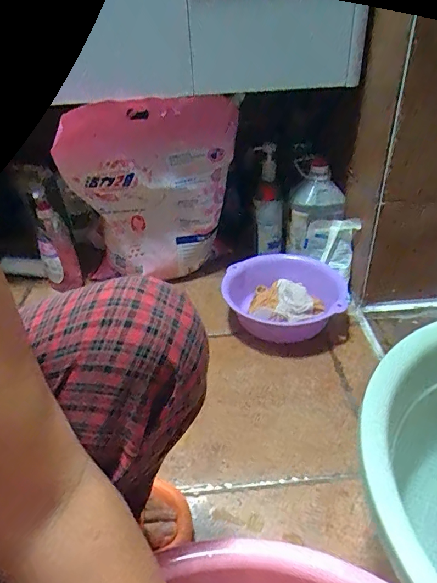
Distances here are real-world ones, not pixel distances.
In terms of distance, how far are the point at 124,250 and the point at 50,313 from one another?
63.2cm

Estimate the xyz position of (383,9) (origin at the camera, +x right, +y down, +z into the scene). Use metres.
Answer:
(0.274, -0.469, 0.721)

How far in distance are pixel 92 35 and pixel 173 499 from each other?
2.634 feet

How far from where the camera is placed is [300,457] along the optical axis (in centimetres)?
65.1

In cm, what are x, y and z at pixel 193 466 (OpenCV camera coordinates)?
(-3.7, 25.9, 64.1)

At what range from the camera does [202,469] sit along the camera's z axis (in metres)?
0.64

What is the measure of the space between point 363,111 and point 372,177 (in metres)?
0.13

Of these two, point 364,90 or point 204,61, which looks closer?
point 364,90

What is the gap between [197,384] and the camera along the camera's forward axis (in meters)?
0.33

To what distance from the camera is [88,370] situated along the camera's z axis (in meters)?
0.29

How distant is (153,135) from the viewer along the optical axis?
82.3 centimetres

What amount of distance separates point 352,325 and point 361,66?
51.4 centimetres

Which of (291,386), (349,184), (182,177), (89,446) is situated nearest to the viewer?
(89,446)

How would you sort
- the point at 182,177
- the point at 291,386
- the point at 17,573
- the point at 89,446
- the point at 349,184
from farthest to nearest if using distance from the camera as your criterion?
the point at 349,184, the point at 182,177, the point at 291,386, the point at 89,446, the point at 17,573

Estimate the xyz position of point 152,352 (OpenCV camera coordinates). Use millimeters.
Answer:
(-44, 40, 286)

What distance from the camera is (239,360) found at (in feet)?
2.68

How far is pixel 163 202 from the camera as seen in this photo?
3.106 feet

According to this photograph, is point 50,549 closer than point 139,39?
Yes

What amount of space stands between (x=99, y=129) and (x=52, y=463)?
0.68 metres

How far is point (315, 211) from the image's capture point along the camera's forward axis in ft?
3.07

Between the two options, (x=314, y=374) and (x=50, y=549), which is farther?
(x=314, y=374)

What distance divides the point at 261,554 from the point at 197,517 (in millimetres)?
237

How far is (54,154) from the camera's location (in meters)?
0.80
